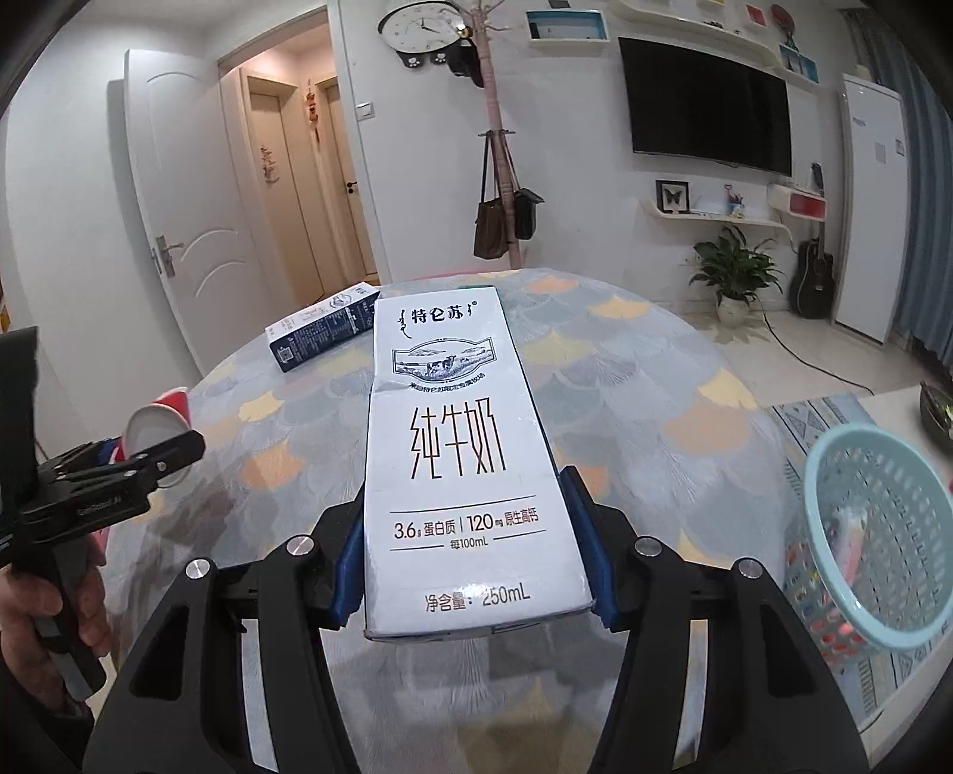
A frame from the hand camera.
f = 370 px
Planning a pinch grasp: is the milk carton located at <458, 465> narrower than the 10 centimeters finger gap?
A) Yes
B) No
A
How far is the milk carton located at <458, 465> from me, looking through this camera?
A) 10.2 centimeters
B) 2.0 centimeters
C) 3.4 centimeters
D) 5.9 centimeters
A
